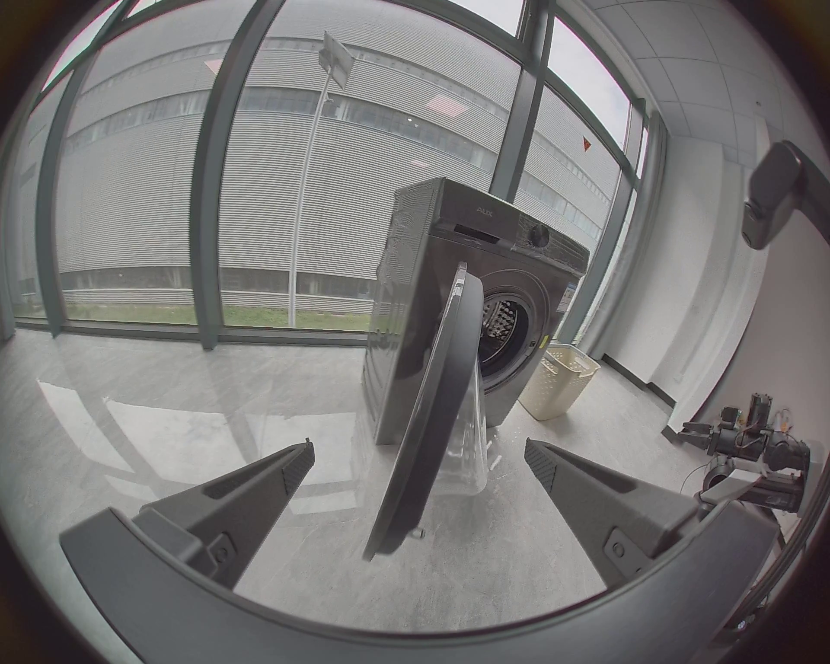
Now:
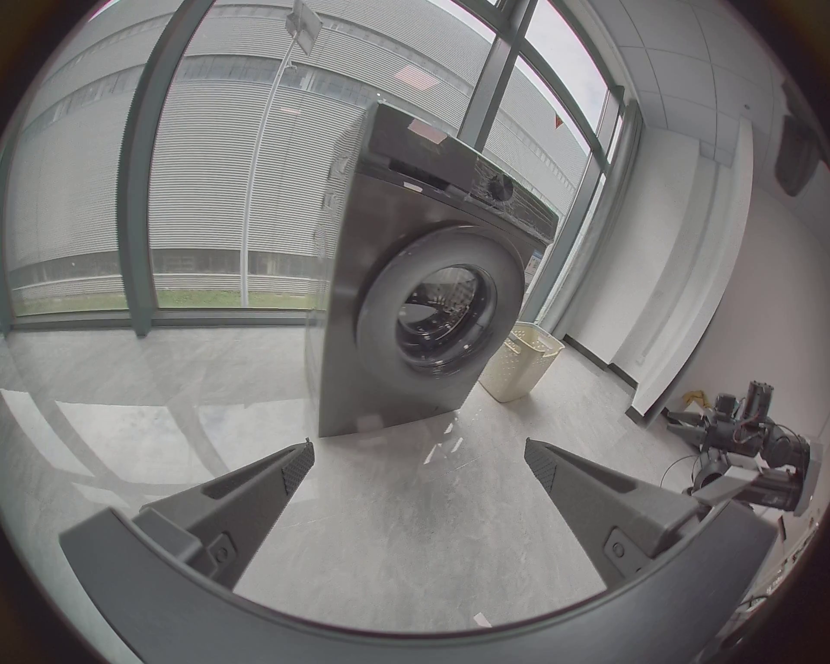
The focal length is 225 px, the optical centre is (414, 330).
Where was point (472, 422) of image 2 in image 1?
[512, 438]
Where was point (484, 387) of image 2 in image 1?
[523, 405]
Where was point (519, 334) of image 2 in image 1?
[557, 356]
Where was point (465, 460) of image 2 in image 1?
[504, 471]
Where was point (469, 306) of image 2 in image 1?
[511, 332]
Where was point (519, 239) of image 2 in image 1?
[555, 276]
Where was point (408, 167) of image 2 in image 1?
[469, 229]
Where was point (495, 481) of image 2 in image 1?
[531, 492]
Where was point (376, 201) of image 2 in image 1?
[443, 256]
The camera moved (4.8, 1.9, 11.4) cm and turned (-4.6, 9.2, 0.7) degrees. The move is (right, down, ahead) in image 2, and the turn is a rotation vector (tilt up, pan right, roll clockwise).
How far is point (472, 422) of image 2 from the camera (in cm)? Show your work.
In image 1: (512, 438)
Lens distortion: too large to triangulate
Depth by eye ≈ 90.7 cm
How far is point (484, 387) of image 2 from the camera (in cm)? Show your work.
In image 1: (523, 405)
Lens distortion: too large to triangulate
Depth by eye ≈ 114.1 cm
